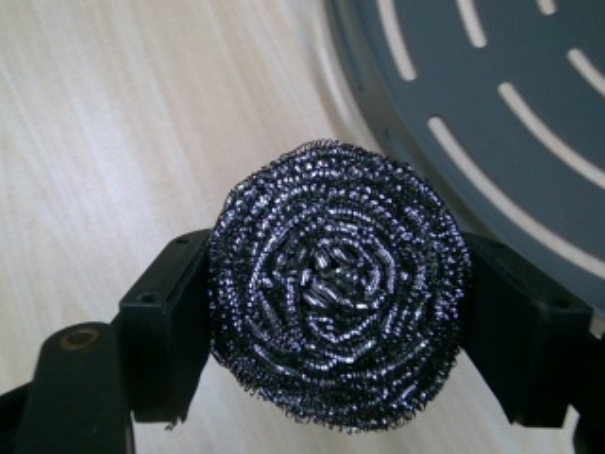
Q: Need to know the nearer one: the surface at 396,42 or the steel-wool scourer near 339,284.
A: the steel-wool scourer near 339,284
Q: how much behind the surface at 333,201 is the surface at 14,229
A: 4.3 inches
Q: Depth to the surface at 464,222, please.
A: 7.9 inches
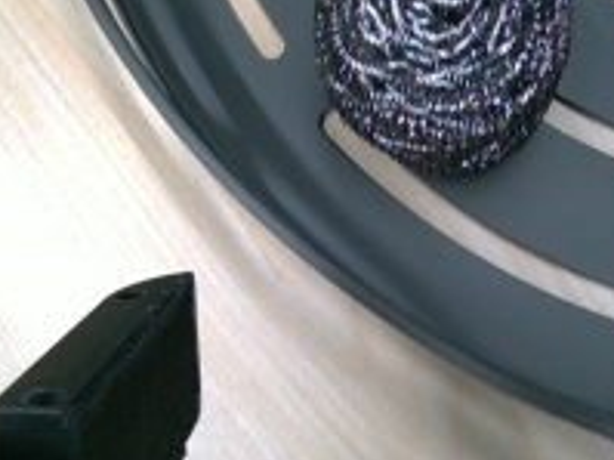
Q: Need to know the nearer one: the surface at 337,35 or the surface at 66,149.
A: the surface at 337,35
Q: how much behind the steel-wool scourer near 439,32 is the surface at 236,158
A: 1.5 inches
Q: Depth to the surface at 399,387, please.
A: 6.8 inches
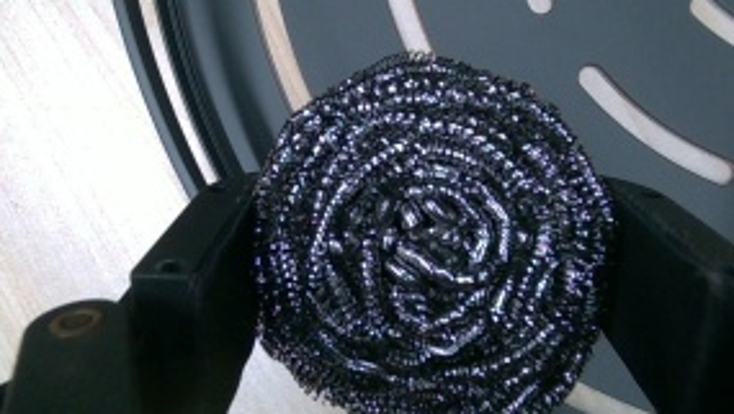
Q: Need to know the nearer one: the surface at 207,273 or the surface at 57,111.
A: the surface at 207,273
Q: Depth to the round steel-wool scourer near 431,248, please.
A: 3.1 inches
